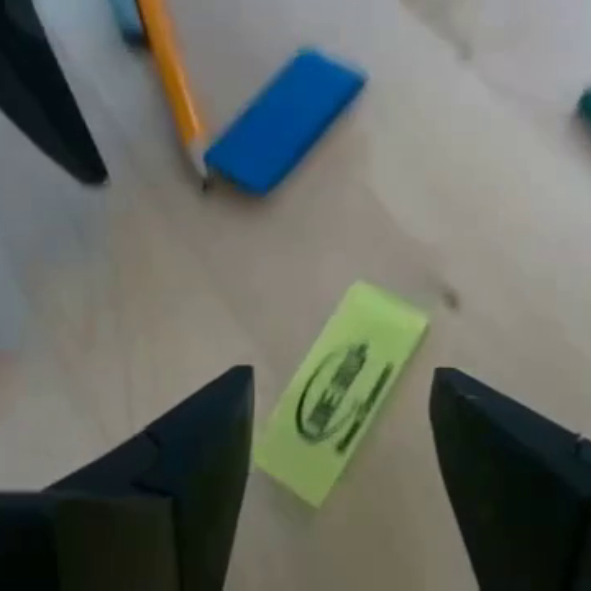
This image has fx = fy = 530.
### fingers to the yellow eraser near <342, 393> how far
approx. 1.8 centimeters

